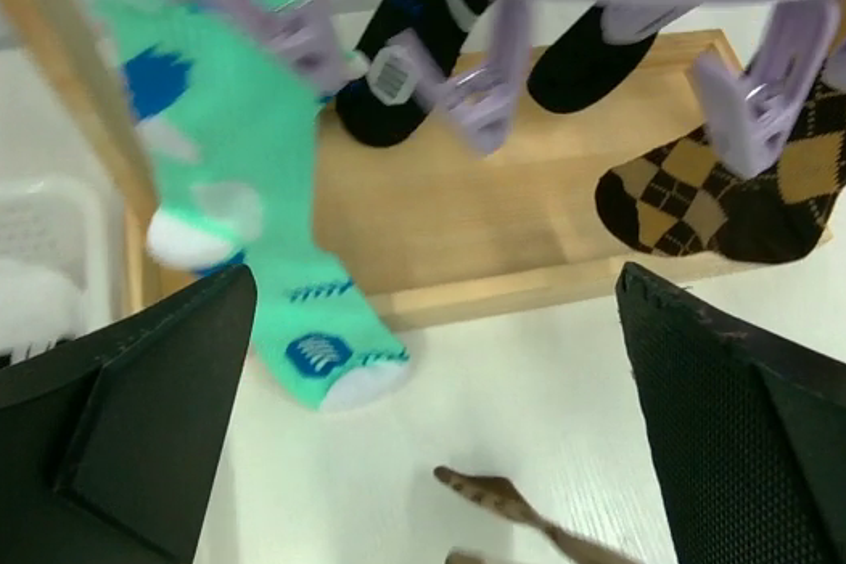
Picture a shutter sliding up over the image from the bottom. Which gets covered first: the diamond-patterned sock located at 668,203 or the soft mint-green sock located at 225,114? The diamond-patterned sock.
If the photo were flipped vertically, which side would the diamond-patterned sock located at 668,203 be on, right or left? Right.
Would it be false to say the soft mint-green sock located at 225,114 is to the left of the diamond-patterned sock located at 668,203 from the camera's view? No.
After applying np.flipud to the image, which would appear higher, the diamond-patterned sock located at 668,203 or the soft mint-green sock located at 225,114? The diamond-patterned sock.
